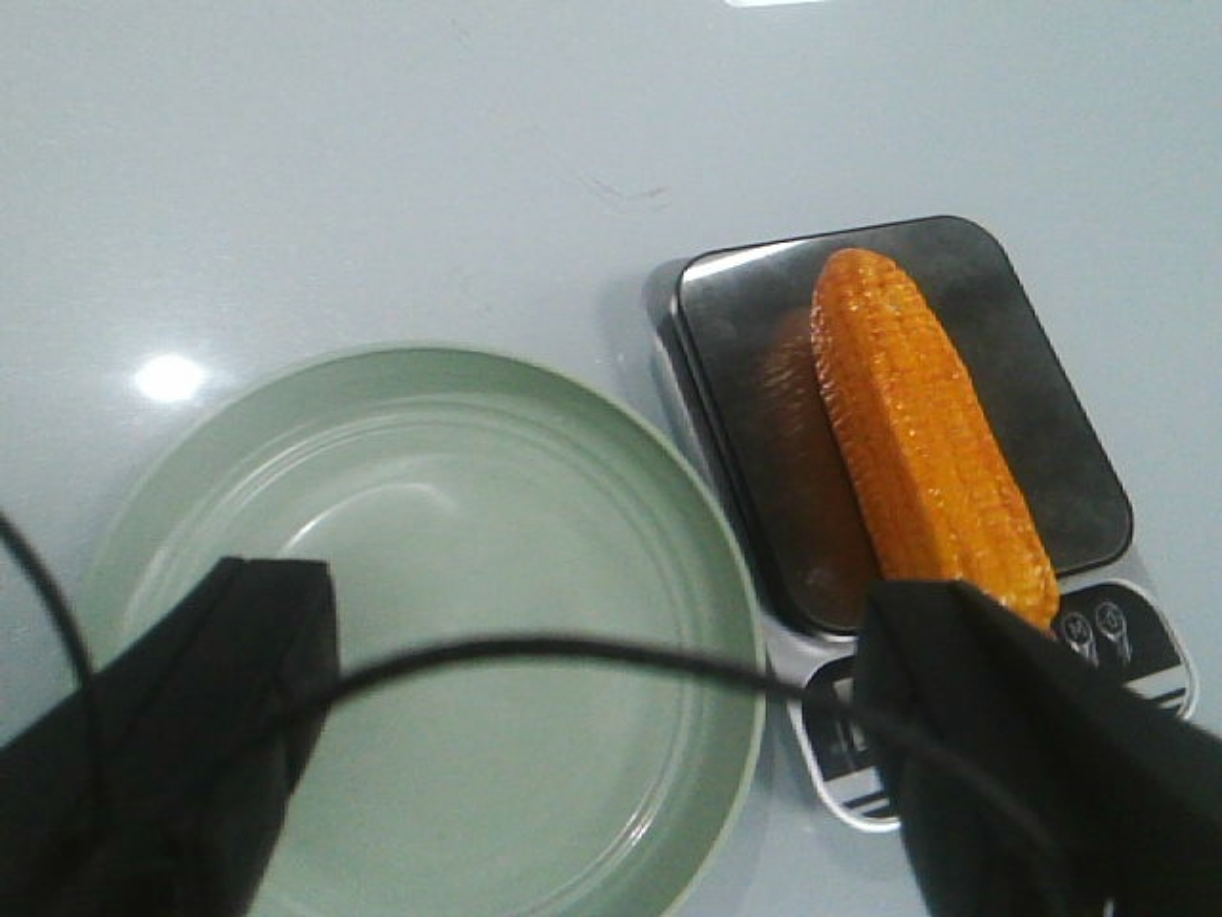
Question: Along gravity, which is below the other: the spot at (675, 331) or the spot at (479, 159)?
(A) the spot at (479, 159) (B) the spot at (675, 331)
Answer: A

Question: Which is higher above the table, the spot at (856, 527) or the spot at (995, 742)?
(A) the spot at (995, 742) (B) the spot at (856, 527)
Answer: A

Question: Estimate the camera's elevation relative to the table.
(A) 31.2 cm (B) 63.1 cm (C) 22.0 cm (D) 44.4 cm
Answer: A

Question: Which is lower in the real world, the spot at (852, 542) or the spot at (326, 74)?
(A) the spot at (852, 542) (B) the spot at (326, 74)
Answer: B

